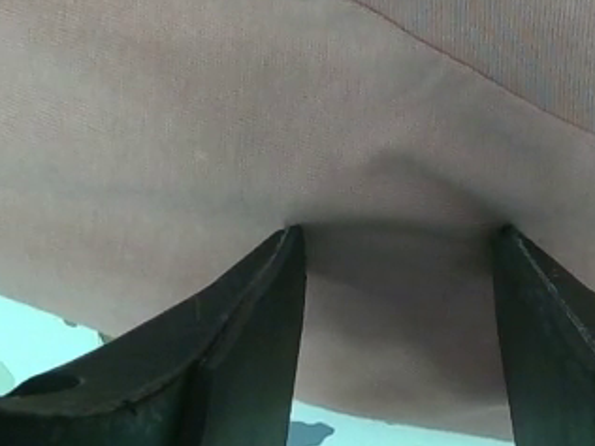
Comparing how far the point at (8, 106) and the point at (520, 377) are from the camera, the farther is the point at (8, 106).
The distance from the point at (554, 226) to the point at (298, 106) is 5.6 cm.
In this photo, of the point at (27, 366) and the point at (93, 93), the one closer to the camera is the point at (93, 93).
The distance from the camera to the point at (298, 106) is 14.4 cm.
The estimated depth of the point at (400, 416) from the camera is 18.0 cm.
Seen from the camera, the point at (554, 226) lies at a depth of 14.4 cm.
The straight-line distance between the point at (520, 377) and the point at (93, 93) is 9.9 cm.
